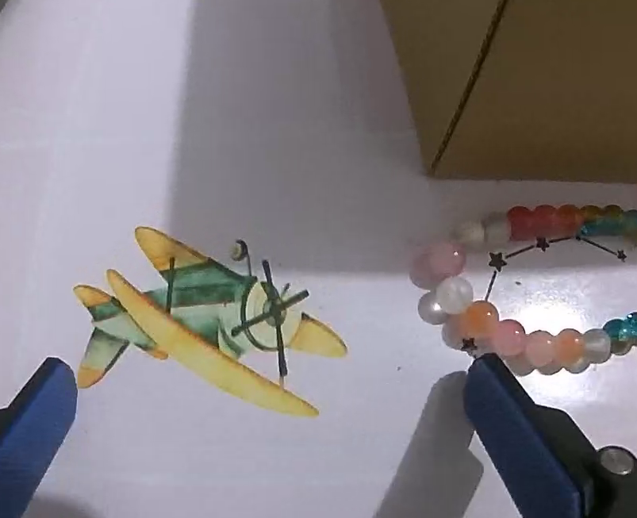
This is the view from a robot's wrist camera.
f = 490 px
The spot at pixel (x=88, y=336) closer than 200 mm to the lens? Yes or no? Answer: Yes.
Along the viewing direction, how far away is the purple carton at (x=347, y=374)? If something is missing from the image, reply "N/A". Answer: N/A
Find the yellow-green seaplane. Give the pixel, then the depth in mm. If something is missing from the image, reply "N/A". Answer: (x=205, y=320), 120 mm
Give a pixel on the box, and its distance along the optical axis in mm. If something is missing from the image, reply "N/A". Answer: (x=626, y=2), 77 mm
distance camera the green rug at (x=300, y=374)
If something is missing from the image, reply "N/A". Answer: N/A
